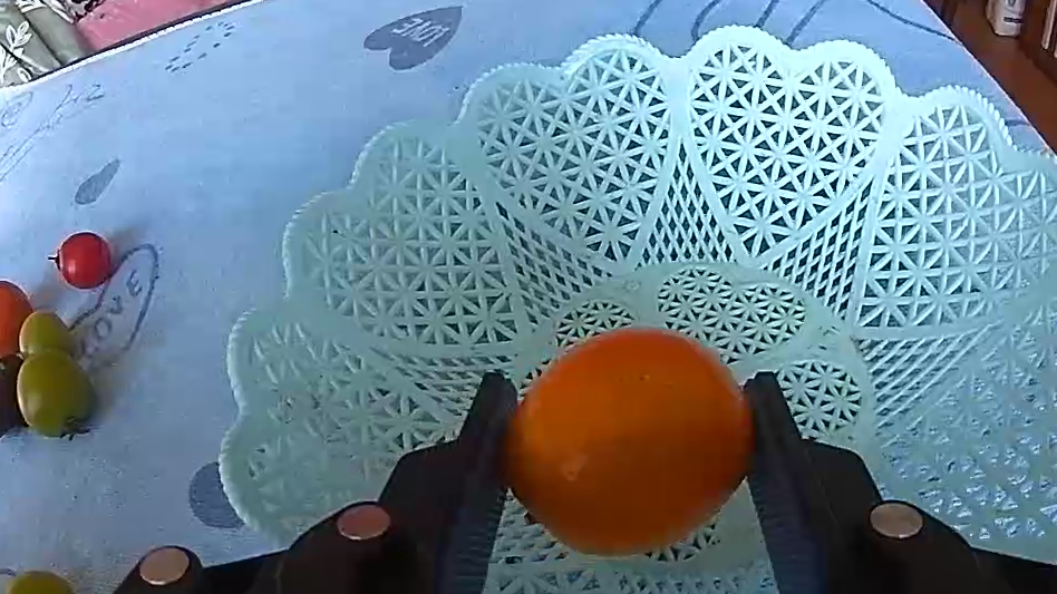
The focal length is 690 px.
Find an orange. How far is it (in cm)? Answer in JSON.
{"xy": [633, 434], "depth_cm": 9.9}
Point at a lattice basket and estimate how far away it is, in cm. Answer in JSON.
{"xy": [856, 237], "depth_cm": 20.8}
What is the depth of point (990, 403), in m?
0.150
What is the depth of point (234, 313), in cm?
24.3
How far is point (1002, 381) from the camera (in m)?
0.151
